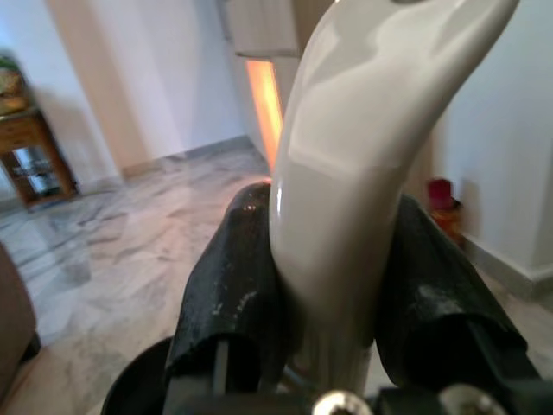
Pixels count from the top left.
Operator: How far apart are the surface at (495, 30) and the surface at (526, 137) in real space, point to point, in m?
Robot: ~0.985m.
Operator: Does the surface at (539, 50) or the surface at (213, 398) sit farther from the camera?
Robot: The surface at (539, 50).
Operator: Looking at this photo, what's the depth of the surface at (356, 363), in m?
Robot: ~0.073m.
Operator: Please report the distance between the lens and the surface at (190, 388). (in m)
Robot: ~0.087m.
